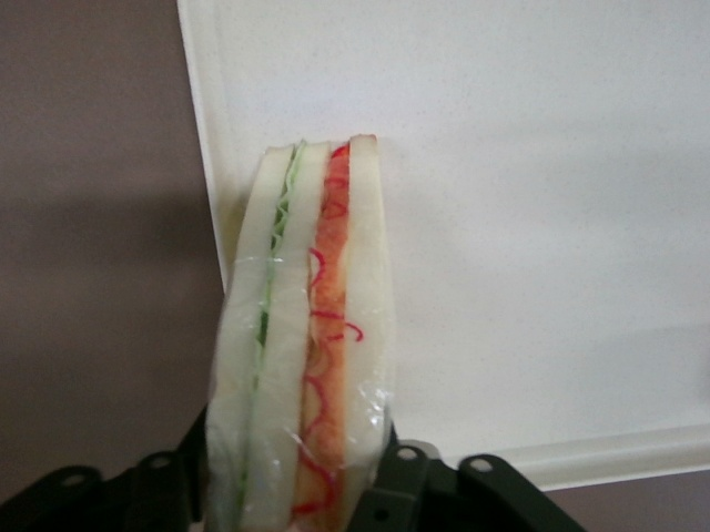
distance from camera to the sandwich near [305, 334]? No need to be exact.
Roughly 12 centimetres.

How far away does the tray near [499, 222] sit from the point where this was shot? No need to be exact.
Roughly 20 centimetres.

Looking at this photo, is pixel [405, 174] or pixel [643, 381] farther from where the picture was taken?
Pixel [643, 381].

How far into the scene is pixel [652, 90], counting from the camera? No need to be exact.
Roughly 19 centimetres.

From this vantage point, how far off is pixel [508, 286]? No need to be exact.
Roughly 21 centimetres.

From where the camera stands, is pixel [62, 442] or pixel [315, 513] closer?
Pixel [315, 513].

